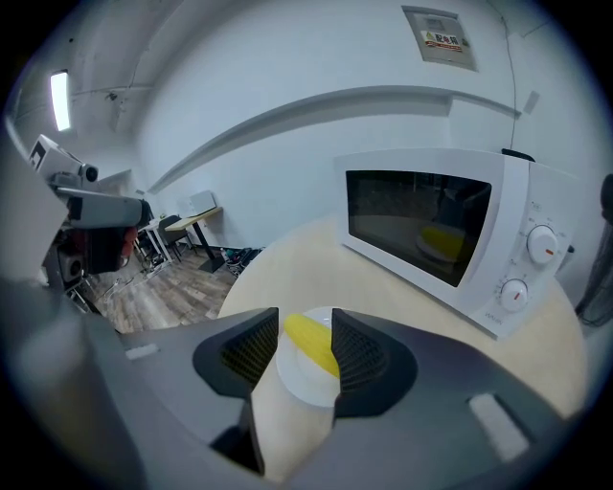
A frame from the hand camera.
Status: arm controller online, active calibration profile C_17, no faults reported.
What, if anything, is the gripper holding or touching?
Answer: Possibly a yellow, corn-like object between its fingers; contact is unclear.
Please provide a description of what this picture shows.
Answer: A wide-angle view shows a gripper with two dark fingers above a round white plate bearing a yellow, corn-like object, on a light-coloured table beside a white microwave oven in a white-walled room.
From where the camera stands, is the point at (283,143) or the cob located at (312,344) closer?
Answer: the cob located at (312,344)
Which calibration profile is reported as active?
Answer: The active calibration profile is C_17.
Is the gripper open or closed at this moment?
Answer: The gripper is open, with a visible gap between its two fingers.
